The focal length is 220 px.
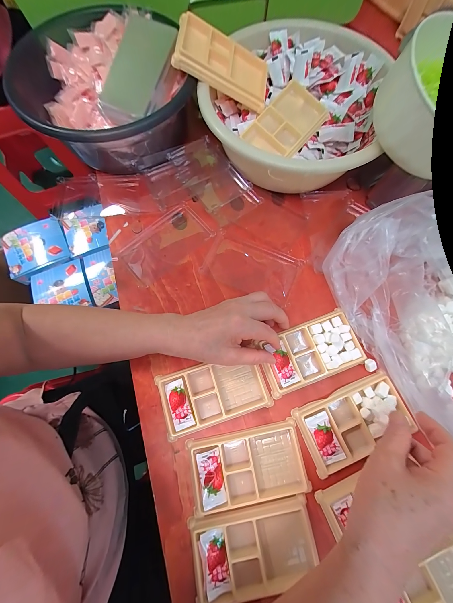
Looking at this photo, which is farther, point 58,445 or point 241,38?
point 241,38

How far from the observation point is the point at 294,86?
1.104ft

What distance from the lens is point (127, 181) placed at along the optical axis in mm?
384

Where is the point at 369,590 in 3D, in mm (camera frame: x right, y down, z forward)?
(106, 216, 166)

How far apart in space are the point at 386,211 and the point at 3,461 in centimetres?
47.1

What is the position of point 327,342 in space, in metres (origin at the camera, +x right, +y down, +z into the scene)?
(0.136, 0.055, 0.300)

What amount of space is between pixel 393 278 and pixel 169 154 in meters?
0.390

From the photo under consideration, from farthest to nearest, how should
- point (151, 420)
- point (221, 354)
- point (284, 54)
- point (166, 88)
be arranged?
point (284, 54)
point (166, 88)
point (151, 420)
point (221, 354)

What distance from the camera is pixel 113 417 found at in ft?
1.295

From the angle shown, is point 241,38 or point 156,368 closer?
point 156,368

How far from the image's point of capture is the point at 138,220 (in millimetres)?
364

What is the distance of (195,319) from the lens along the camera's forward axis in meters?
0.269

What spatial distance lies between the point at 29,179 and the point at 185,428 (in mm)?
1575

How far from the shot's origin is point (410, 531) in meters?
0.172

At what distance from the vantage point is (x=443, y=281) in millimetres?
323

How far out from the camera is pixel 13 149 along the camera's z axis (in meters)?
1.091

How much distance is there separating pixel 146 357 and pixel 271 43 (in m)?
0.525

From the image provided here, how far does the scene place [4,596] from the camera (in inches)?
5.84

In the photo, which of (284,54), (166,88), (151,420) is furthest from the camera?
(284,54)

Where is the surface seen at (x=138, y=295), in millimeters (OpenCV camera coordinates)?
(-129, -9, 327)

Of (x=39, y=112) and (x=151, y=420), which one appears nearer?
(x=151, y=420)

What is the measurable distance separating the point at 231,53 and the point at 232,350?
427 mm

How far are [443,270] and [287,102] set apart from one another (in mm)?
340
